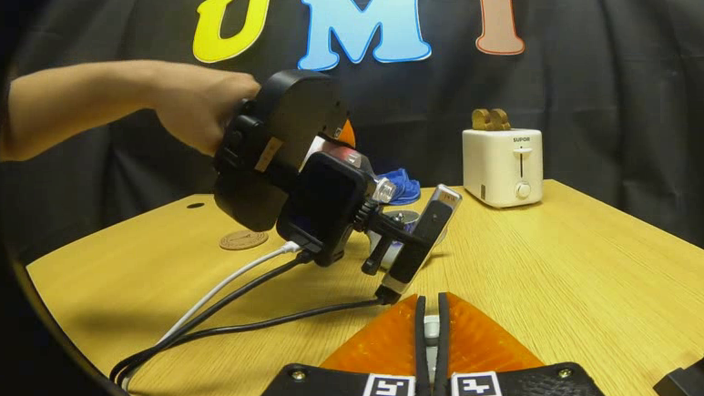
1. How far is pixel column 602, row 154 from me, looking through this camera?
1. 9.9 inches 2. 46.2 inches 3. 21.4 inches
3
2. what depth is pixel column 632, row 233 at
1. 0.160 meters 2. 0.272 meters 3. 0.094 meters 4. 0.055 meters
2
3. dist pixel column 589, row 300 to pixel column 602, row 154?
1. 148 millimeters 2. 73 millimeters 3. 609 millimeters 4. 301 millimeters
3
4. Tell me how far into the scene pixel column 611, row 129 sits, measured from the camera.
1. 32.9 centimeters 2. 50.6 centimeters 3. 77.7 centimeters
2
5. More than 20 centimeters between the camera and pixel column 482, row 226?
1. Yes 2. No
1
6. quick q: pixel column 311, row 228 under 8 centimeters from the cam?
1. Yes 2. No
2
